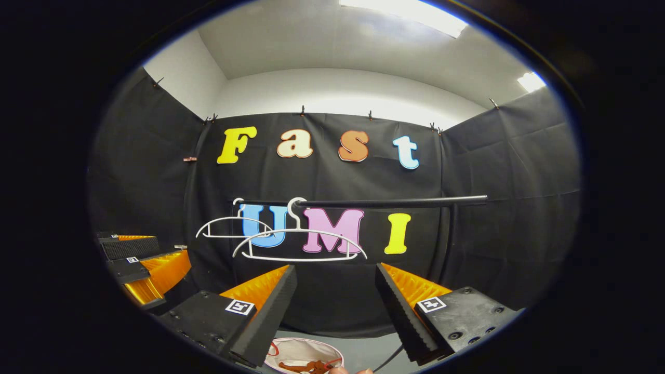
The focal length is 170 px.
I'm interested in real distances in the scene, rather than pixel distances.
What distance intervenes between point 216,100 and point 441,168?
2350 millimetres

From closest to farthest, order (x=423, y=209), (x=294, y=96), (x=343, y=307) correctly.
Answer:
1. (x=343, y=307)
2. (x=423, y=209)
3. (x=294, y=96)

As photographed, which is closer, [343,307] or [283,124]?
[343,307]

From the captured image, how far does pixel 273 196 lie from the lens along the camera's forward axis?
93.0cm

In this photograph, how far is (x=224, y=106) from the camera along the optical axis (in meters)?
1.254

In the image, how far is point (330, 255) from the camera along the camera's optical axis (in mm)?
869

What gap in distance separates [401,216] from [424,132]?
87.9cm

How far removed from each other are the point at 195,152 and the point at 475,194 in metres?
1.967

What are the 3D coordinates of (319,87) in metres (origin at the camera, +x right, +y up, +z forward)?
(-0.166, 1.310, 1.518)

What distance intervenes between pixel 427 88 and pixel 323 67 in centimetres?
155.9

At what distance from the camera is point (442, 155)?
46.09 inches

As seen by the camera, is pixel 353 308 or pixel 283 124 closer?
pixel 353 308

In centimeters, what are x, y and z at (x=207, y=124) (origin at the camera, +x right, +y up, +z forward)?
(-102.1, 60.3, 94.0)

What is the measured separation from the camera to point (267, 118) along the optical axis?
1046 millimetres

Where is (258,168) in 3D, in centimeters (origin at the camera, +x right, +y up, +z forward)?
(-46.9, 16.3, 95.6)

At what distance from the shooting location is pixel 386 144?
43.63 inches

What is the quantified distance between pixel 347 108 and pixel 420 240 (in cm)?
132.5

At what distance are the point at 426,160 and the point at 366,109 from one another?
72.1cm

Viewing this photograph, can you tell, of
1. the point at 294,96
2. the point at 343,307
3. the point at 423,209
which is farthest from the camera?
the point at 294,96

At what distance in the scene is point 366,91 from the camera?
1.572 meters

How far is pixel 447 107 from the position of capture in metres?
1.650

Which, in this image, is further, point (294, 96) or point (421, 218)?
point (294, 96)

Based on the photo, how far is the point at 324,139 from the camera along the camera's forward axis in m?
1.062
